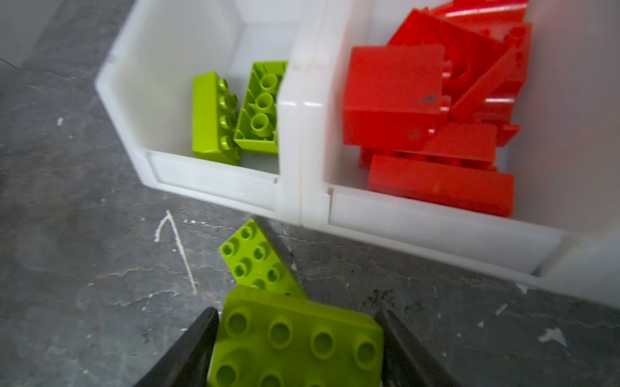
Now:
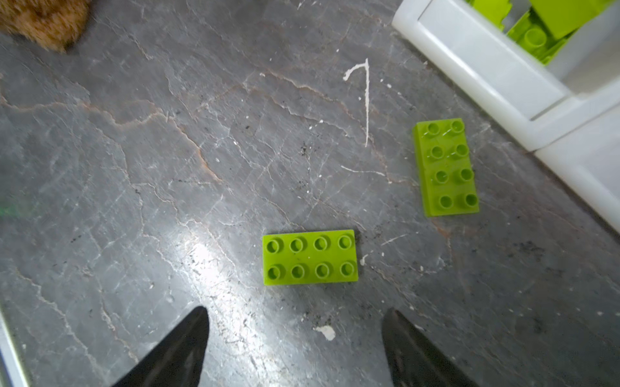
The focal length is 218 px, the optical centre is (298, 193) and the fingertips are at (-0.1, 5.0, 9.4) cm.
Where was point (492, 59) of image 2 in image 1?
[218, 181]
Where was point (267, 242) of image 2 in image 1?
out of view
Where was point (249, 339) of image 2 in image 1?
out of view
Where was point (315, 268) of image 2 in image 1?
out of view
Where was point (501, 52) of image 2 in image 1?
[218, 174]
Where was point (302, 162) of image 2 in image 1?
[147, 350]
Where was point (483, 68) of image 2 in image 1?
[218, 190]
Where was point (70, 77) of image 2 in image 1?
out of view
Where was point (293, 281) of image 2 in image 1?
out of view
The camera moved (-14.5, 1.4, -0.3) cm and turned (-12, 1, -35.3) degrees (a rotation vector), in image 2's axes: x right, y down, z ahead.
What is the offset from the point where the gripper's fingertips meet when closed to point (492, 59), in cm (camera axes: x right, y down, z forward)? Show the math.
Match in image 1: (218, 181)
Lens distortion: small
Corrected for the turn = (218, 181) rotated by (12, -1, 35.3) degrees = (246, 88)
Parallax in x = 246 − 492 = -246 px
Pixels from centre = 246 − 298 = -52 px
Depth = (focal length × move right − pixels from centre × move ahead) ÷ parallax = (218 × (-14.5) − (-52) × (-0.3)) ÷ (-246) = (-3161 − 15.6) ÷ (-246) = -3176.6 ÷ (-246) = 12.9 cm
Right of the camera ≈ 11.6 cm
Down from the camera ≈ -7.5 cm
From the fingertips = (right, down, depth) − fingertips = (11.6, -7.5, 12.9) − (-0.1, 5.0, 9.4) = (11.7, -12.5, 3.5) cm
Would the fingertips close on that exact spot? no
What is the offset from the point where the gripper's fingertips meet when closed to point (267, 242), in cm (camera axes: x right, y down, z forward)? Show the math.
Match in image 1: out of view, so can't triangulate
Depth ≈ 14.5 cm
Right of the camera ≈ -2.0 cm
Down from the camera ≈ 3.0 cm
From the fingertips = (right, down, depth) − fingertips = (-2.0, 3.0, 14.5) − (-0.1, 5.0, 9.4) = (-1.9, -2.0, 5.1) cm
Would the fingertips close on that exact spot? no
